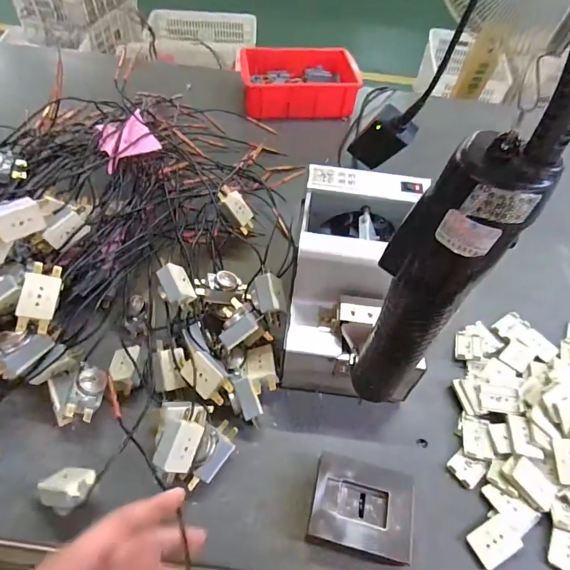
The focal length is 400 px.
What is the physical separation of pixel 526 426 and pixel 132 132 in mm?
518

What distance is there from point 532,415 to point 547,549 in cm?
10.7

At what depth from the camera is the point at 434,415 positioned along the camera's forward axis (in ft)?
1.325

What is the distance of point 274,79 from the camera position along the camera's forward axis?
0.731 m

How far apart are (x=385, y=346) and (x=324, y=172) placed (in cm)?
21.3

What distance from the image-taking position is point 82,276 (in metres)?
0.417

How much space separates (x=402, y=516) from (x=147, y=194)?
16.28 inches

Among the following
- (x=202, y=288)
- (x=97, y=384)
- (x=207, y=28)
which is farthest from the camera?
(x=207, y=28)

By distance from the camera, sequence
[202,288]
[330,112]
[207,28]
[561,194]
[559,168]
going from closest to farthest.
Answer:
[559,168]
[202,288]
[561,194]
[330,112]
[207,28]

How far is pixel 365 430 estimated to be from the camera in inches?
15.68

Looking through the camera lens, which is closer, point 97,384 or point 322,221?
point 97,384

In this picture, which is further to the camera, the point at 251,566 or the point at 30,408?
the point at 30,408

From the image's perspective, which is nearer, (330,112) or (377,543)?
(377,543)

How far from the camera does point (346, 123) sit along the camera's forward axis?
0.715m

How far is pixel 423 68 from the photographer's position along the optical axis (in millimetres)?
1885

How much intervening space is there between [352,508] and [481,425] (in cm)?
15.2

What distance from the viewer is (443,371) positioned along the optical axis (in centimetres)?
43.5

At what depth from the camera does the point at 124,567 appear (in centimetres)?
25.5

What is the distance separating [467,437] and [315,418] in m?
0.145

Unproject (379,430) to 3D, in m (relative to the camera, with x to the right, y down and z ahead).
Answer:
(0.093, 0.143, 0.398)

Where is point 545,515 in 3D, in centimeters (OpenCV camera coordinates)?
(22.0, 19.5, 34.2)

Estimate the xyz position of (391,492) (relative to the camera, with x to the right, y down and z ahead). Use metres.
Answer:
(0.089, 0.172, 0.335)

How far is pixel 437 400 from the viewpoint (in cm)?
41.4
